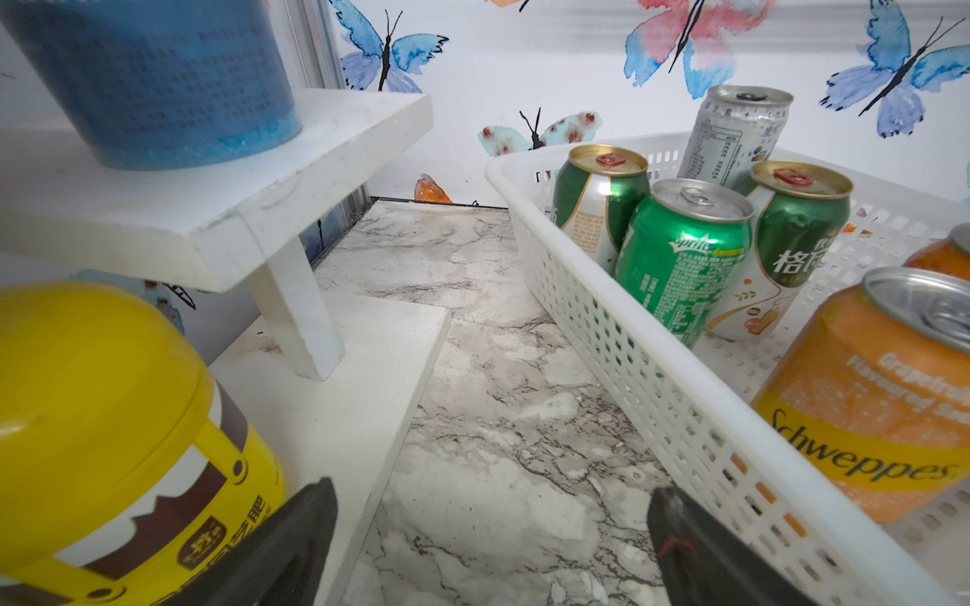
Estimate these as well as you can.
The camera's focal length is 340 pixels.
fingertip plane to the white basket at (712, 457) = 3.9 centimeters
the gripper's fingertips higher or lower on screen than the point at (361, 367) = lower
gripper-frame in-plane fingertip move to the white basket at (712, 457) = right by 9.3 centimeters, down by 2.8 centimeters
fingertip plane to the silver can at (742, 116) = 20.0 centimeters
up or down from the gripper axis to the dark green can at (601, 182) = up
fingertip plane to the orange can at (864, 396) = 3.5 centimeters
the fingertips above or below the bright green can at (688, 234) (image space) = below
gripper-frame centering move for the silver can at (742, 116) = right by 17.3 centimeters, up by 9.3 centimeters
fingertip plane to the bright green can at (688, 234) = 11.5 centimeters
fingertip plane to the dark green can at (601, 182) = 16.9 centimeters
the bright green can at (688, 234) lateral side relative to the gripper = right
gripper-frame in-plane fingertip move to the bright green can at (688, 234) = right by 10.5 centimeters, up by 4.0 centimeters
